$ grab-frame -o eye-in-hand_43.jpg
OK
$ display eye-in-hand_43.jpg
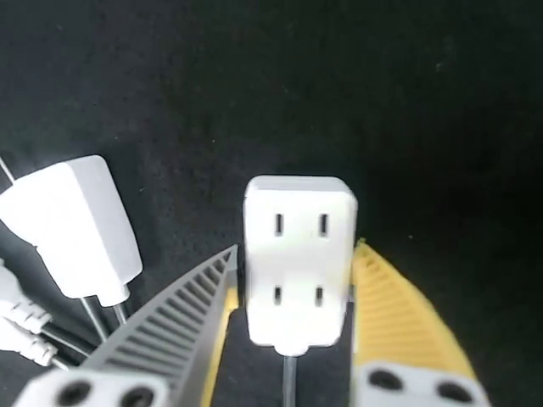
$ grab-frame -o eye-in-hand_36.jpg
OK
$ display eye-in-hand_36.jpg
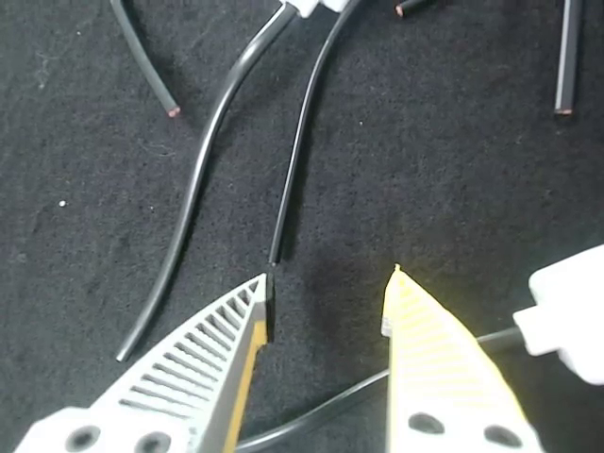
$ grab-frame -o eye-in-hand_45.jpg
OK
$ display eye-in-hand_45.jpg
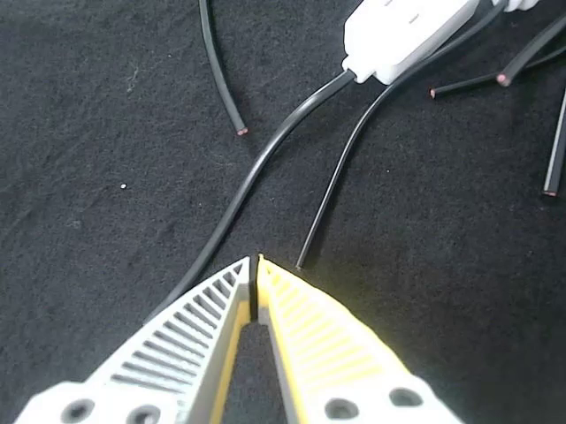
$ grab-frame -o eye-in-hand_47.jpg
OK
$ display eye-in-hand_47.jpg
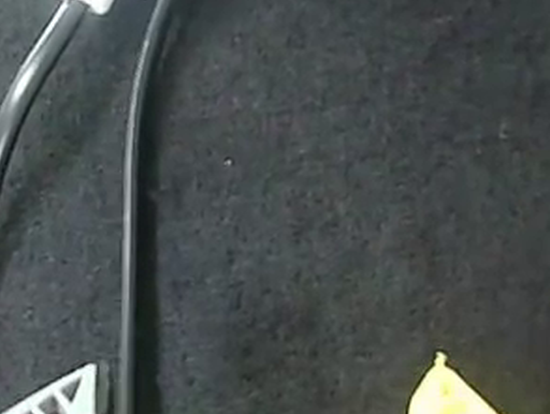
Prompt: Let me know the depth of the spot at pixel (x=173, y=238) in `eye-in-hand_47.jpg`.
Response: 15.1 centimetres

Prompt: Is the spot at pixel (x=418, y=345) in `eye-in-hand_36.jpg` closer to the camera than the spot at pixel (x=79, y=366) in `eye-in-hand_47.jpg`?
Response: Yes

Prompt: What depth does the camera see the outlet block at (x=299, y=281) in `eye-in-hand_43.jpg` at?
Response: 11.7 centimetres

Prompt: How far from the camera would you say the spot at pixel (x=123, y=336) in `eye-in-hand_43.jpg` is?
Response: 8.8 centimetres

